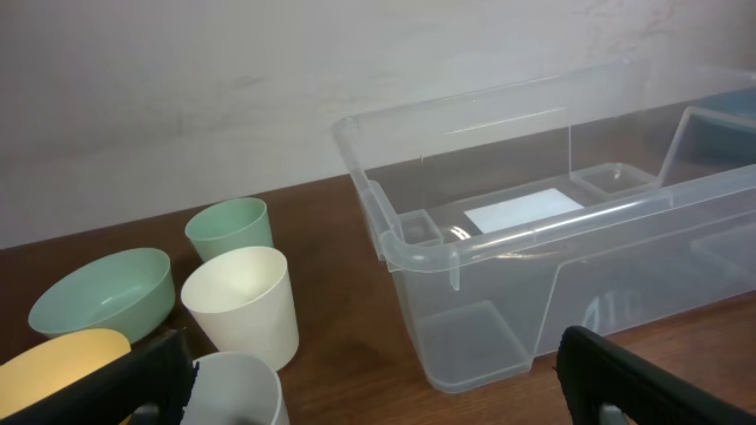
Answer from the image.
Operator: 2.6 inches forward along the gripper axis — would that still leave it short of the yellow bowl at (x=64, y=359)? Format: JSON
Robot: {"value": true}
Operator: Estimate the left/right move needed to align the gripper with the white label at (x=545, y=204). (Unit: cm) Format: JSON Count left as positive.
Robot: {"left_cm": -20}
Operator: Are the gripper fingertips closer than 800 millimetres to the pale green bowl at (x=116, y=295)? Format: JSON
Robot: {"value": true}
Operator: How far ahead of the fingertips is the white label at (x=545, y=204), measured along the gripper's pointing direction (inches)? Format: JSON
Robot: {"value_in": 13}
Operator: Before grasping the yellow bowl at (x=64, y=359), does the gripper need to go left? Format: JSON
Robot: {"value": true}
